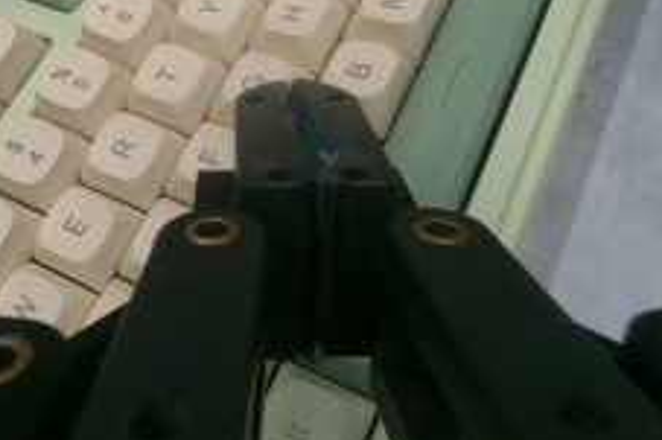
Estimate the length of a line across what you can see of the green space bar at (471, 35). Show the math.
Real size: about 1.7 cm
Opposite edges: (444, 23), (521, 58)
Size in the image = sqrt((521 - 444)^2 + (58 - 23)^2) = 85 px
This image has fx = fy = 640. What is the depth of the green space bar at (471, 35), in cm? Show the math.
Depth = focal length * real size / size in the image = 640 * 1.7 / 85 = 12.8 cm
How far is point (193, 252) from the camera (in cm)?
7.5
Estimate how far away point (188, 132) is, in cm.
13.5
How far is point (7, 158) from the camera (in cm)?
13.2
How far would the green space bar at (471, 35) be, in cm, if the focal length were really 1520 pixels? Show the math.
Depth = focal length * real size / size in the image = 1520 * 1.7 / 85 = 30.4 cm
